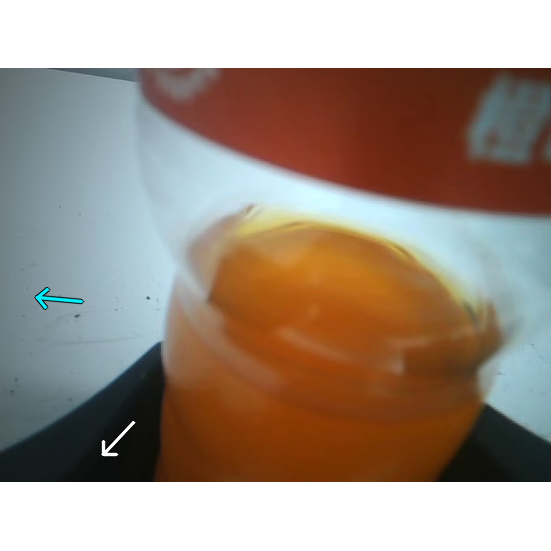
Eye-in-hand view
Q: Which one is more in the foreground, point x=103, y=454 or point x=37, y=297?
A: Point x=103, y=454, it seems.
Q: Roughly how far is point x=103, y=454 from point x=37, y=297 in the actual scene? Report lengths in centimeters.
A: ~12.9 centimetres
